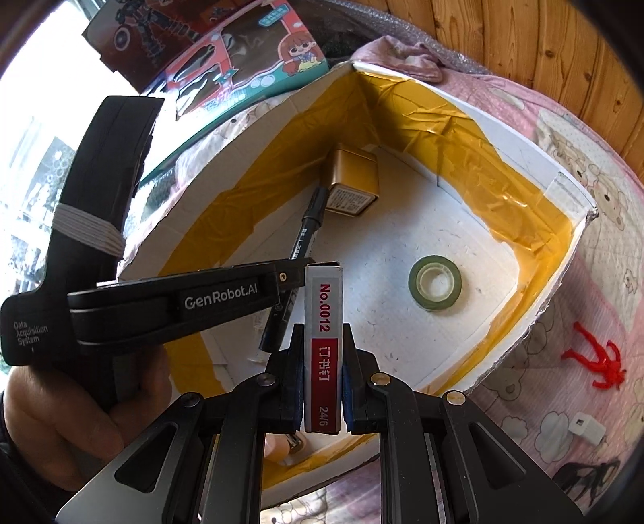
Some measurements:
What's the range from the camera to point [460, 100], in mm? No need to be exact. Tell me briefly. 117 mm from the camera.
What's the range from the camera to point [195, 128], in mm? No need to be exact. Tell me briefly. 349 mm from the camera.
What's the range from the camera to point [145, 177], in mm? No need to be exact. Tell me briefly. 392 mm from the camera.
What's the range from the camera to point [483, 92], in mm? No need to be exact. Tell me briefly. 245 mm from the camera.
